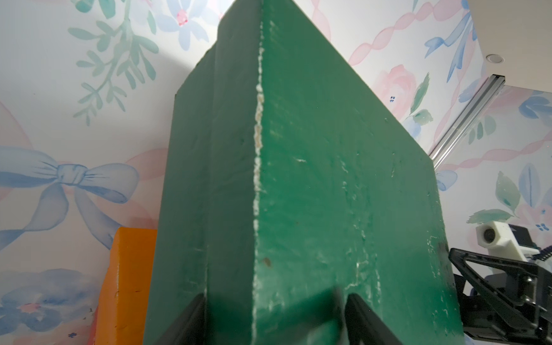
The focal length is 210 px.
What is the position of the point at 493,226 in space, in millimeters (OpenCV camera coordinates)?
(309, 72, 292)

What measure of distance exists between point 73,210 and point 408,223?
1.354ft

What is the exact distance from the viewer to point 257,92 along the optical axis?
3.27 inches

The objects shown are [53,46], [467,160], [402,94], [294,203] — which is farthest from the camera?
[467,160]

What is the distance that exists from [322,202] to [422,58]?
51.0 cm

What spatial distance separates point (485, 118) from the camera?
1.894ft

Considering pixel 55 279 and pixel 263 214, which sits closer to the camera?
pixel 263 214

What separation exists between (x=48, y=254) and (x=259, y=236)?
0.406m

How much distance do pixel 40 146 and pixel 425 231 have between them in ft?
1.451

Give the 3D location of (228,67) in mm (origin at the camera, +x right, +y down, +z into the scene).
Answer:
(-23, -47, 105)

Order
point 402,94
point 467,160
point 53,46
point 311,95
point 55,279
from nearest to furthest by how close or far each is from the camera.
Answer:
1. point 311,95
2. point 53,46
3. point 55,279
4. point 402,94
5. point 467,160

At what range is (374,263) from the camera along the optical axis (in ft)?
0.414

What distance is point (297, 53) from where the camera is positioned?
0.351 ft

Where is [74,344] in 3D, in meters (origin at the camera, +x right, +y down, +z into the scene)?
(-0.374, 0.299, 0.388)

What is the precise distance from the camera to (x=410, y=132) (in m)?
0.542

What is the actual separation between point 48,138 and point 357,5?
0.457 meters

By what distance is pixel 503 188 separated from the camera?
1.731 feet

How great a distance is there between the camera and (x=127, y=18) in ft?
0.787

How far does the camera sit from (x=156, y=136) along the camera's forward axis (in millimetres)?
302

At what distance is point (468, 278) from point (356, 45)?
0.358m

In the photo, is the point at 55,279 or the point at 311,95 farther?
the point at 55,279

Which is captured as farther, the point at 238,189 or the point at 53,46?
the point at 53,46

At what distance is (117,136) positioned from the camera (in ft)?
0.928
